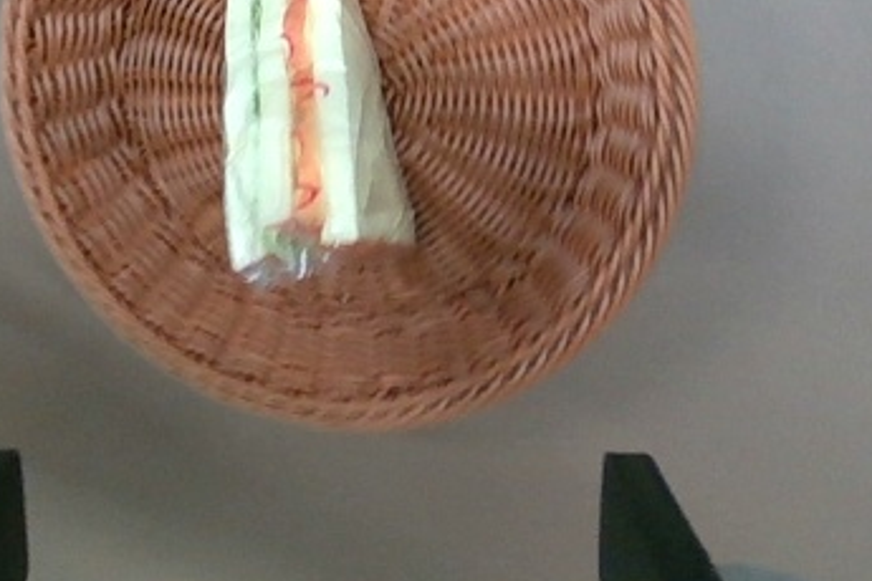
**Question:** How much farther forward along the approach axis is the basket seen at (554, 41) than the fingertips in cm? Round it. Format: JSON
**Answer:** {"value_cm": 28}

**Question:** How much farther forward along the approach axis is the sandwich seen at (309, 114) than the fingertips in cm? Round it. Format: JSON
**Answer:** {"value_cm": 21}

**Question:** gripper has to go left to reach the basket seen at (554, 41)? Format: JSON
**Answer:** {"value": false}

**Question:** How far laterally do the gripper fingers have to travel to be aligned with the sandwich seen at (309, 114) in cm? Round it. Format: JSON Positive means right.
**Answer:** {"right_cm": -2}

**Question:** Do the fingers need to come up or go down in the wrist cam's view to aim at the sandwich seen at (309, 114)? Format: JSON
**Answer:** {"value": "up"}

